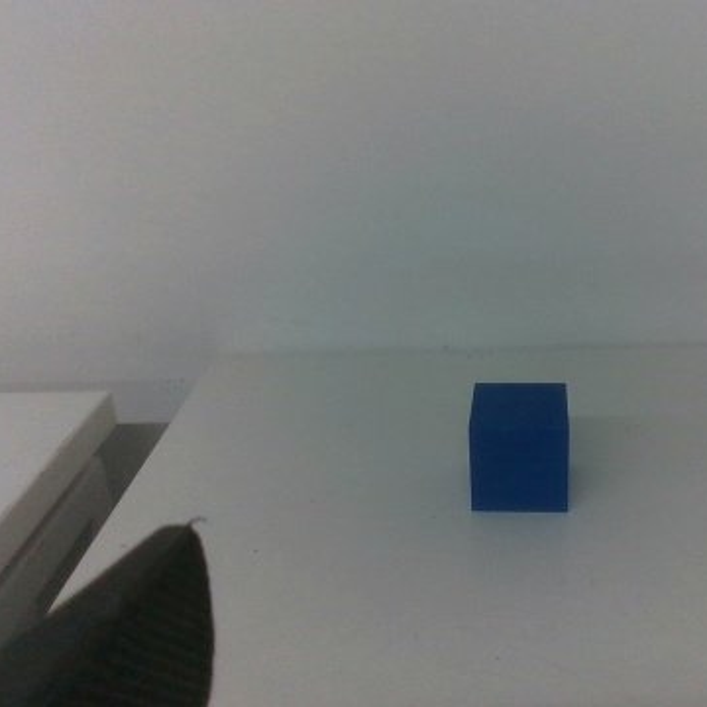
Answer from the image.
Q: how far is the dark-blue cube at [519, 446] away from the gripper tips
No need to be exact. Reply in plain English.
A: Straight-line range from the fingertips to the dark-blue cube at [519, 446]: 13 inches.
